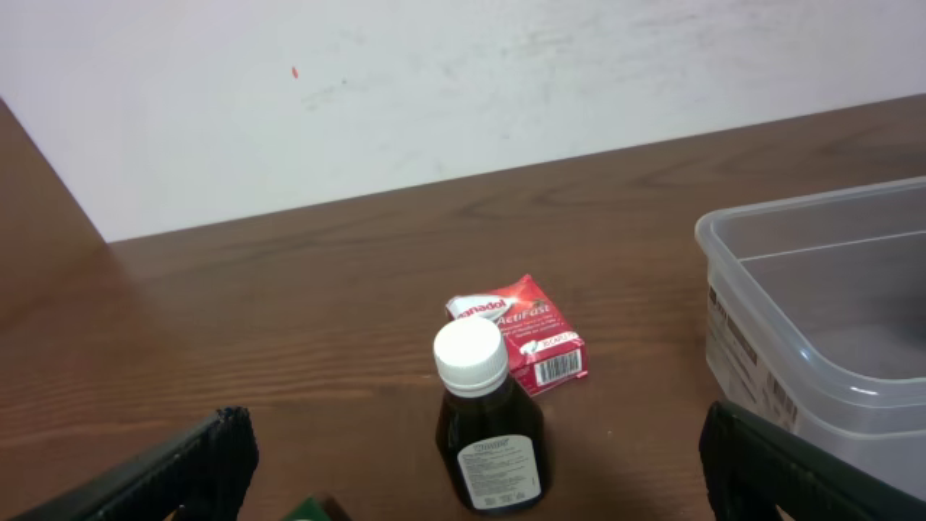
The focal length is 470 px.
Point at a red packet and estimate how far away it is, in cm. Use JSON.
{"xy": [547, 359], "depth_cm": 29.2}
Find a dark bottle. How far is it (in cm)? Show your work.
Position in the image: (489, 424)
Edge pixels: (438, 421), (538, 409)
Size in pixels = √((538 - 438)² + (421 - 409)²) = 101 px
Physical size ≈ 4.8 cm
Depth = focal length · physical size / size in pixels = 470 · 4.8 / 101 = 22.3 cm
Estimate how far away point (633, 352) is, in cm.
31.8
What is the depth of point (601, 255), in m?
0.42
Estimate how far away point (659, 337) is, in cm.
32.4
